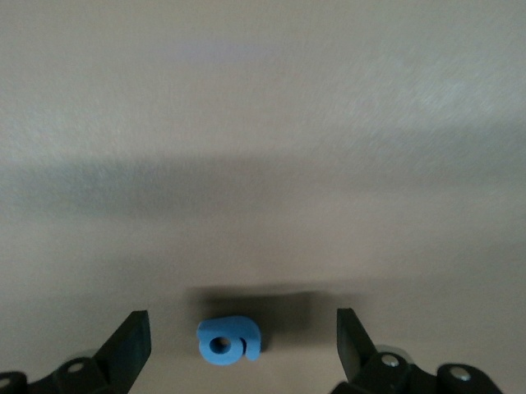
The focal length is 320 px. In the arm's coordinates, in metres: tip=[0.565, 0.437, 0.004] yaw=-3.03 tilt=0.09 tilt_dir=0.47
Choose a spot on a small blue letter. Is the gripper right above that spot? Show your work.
Small blue letter: pixel (228, 341)
Spot straight below the gripper: (245, 307)
Gap right in the picture: about -0.009 m
Gap up in the picture: about -0.019 m
Picture right, in the arm's axes = (cos(yaw), sin(yaw)) = (cos(-3.03), sin(-3.03)) = (-0.994, -0.111)
Picture up, in the arm's axes = (-sin(yaw), cos(yaw)) = (0.111, -0.994)
Move = gap right * picture right + gap up * picture up = -0.009 * (-0.994, -0.111) + (-0.019) * (0.111, -0.994) = (0.007, 0.020) m
Target = tip + move = (0.565, 0.437) + (0.007, 0.020) = (0.572, 0.457) m
Length of the move = sqrt(0.007^2 + 0.020^2) = 0.021 m
Lined up (within 0.02 m)? 0.021 >= 0.02, so no
